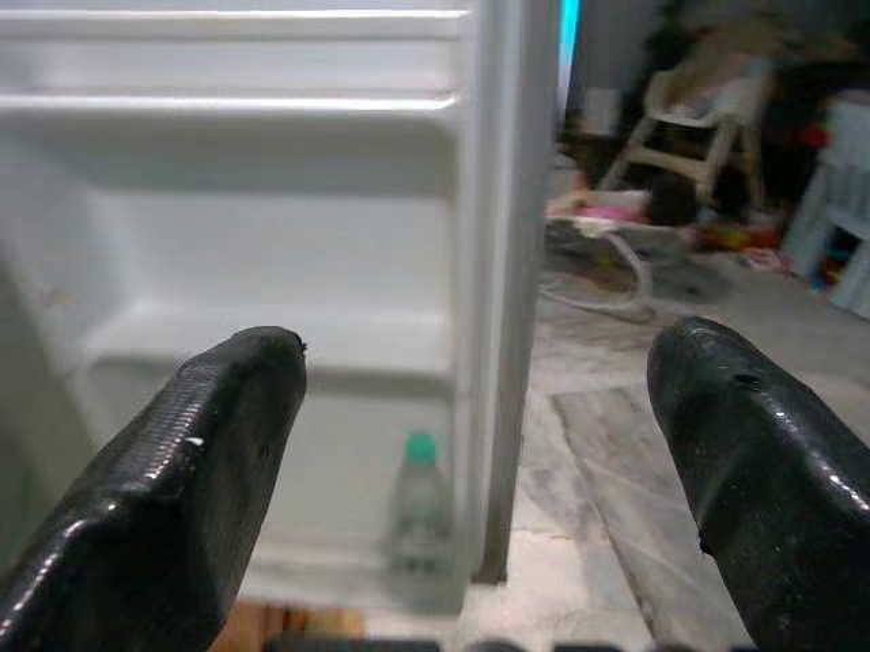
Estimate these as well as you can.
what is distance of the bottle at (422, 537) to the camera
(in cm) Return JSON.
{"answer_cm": 54.3}
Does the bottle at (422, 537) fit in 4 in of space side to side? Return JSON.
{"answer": true}
